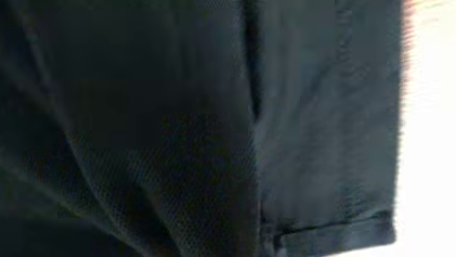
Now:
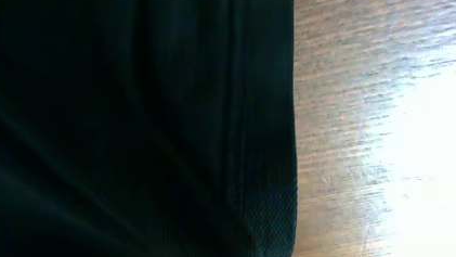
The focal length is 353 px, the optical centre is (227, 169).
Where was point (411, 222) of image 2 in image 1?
out of view
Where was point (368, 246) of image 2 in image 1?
out of view
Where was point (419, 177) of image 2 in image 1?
out of view
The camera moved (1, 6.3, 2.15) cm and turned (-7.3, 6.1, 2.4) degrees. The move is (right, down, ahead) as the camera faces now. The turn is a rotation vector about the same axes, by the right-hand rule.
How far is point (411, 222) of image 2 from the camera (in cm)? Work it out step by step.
Same point in image 1: out of view, so can't triangulate
Depth ~ 16.4 cm
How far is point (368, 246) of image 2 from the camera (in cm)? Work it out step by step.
Same point in image 1: out of view, so can't triangulate
Depth ~ 17.3 cm
